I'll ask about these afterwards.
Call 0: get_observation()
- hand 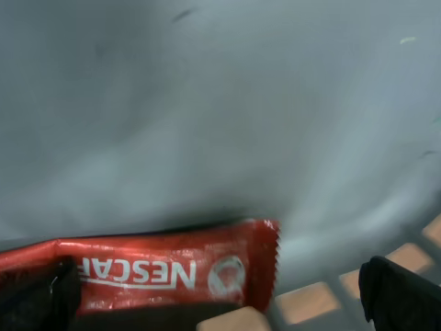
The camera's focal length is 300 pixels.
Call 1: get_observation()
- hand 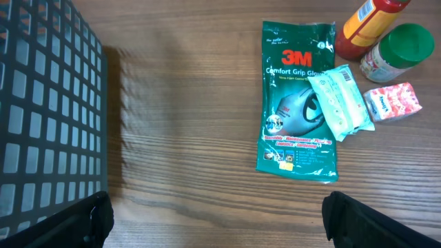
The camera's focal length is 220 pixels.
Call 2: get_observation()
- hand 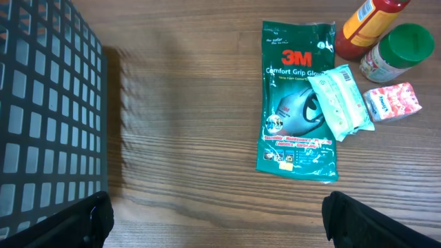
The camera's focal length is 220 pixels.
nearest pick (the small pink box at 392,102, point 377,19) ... point 377,19
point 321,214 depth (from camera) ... 36.9 cm
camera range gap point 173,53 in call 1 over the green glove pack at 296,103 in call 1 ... 6.3 cm
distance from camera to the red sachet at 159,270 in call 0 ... 10.0 cm
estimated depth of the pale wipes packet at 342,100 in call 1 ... 37.2 cm
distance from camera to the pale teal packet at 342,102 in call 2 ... 37.1 cm
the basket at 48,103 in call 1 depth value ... 25.4 cm
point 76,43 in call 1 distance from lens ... 33.4 cm
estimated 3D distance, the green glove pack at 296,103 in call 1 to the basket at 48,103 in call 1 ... 36.3 cm
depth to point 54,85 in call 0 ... 6.9 cm
